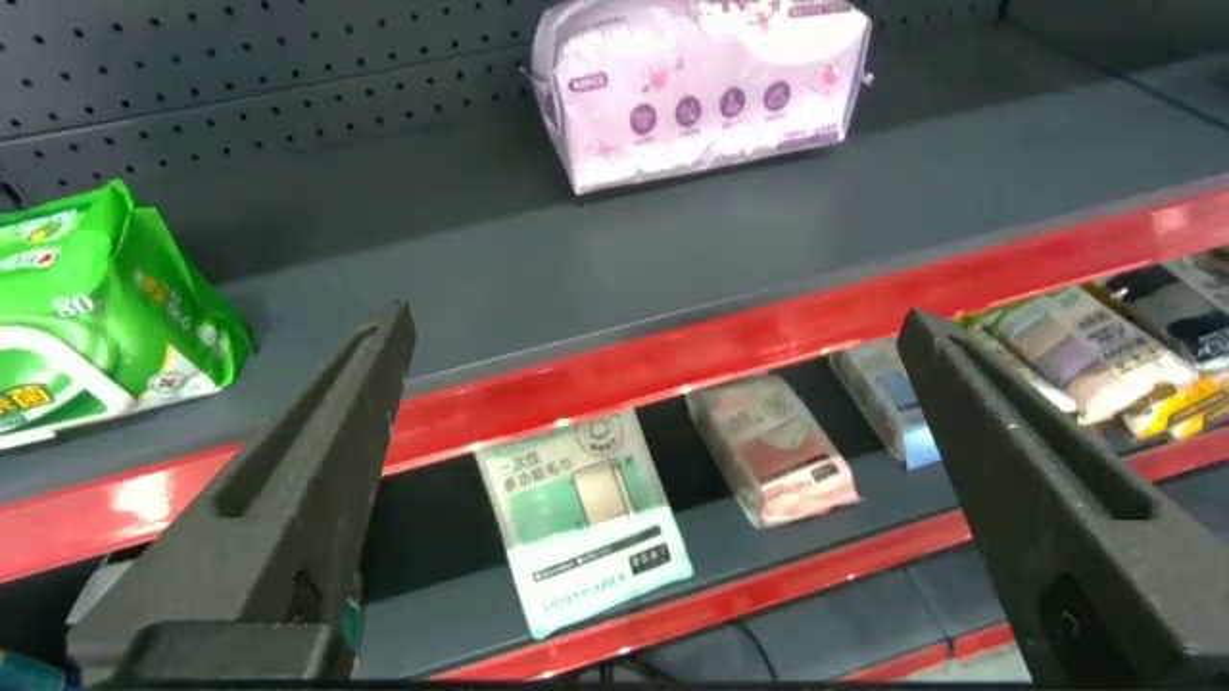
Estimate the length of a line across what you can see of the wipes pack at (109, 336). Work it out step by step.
Actual size: about 11.6 cm
Edges: (71, 197), (131, 412)
Size in pixels = sqrt((131 - 71)^2 + (412 - 197)^2) = 223 px
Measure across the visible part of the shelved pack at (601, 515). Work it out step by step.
Actual size: about 17.6 cm
Edges: (505, 546), (662, 496)
Size in pixels = sqrt((662 - 505)^2 + (546 - 496)^2) = 165 px
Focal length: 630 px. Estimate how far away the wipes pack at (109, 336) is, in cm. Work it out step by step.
Depth = focal length * actual size / size in pixels = 630 * 11.6 / 223 = 32.8 cm
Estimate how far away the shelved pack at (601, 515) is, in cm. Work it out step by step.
Depth = focal length * actual size / size in pixels = 630 * 17.6 / 165 = 67.2 cm
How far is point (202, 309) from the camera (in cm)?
36.0
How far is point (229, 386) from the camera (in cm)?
37.7
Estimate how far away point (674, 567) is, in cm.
66.5
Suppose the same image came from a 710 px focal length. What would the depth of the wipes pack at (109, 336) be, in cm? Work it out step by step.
Depth = focal length * actual size / size in pixels = 710 * 11.6 / 223 = 36.9 cm
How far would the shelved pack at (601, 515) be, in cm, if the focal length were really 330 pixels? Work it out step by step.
Depth = focal length * actual size / size in pixels = 330 * 17.6 / 165 = 35.2 cm
